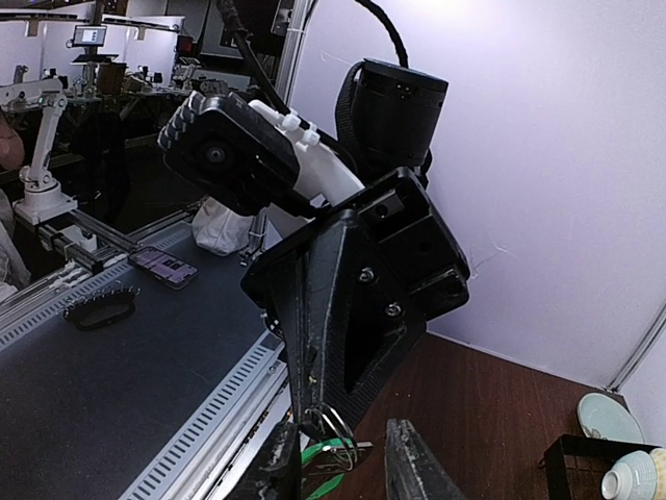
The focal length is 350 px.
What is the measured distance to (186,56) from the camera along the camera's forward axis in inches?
144.60

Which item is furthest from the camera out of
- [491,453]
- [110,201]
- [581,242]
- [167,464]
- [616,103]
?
[110,201]

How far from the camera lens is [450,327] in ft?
2.575

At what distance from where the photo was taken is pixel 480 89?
0.583 meters

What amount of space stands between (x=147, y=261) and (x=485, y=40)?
81.6cm

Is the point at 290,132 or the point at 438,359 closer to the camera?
the point at 290,132

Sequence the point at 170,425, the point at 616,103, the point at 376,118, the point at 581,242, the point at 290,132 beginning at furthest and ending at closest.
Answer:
the point at 581,242, the point at 616,103, the point at 170,425, the point at 376,118, the point at 290,132

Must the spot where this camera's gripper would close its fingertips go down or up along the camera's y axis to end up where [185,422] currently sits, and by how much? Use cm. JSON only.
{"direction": "down", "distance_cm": 18.5}

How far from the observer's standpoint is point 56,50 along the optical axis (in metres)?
2.001

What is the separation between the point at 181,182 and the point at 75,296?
101.88 inches

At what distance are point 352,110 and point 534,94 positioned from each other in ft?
1.773

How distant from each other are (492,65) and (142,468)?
33.17 inches

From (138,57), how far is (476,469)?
4.300m

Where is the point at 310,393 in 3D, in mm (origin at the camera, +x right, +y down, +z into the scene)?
(-8, 46, 104)

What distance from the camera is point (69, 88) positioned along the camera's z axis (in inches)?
87.91

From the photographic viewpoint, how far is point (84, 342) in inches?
18.30

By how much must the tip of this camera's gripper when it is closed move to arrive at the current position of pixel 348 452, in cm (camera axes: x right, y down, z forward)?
(0.2, 0.9, 0.5)

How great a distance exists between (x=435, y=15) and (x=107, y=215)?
7.251 ft

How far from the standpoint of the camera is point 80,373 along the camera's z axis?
0.413m

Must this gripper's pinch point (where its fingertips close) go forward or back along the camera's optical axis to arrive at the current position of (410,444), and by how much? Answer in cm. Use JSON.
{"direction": "back", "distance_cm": 1.7}

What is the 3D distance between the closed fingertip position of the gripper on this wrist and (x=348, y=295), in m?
0.051

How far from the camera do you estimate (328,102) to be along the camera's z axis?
685 millimetres

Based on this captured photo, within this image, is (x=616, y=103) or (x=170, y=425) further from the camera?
(x=616, y=103)

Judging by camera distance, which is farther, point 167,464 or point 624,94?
point 624,94

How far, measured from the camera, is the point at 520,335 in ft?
2.415

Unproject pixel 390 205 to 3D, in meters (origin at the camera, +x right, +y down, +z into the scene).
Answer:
(0.023, -0.018, 0.153)

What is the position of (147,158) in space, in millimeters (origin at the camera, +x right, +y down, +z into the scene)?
(-1997, -924, 3262)
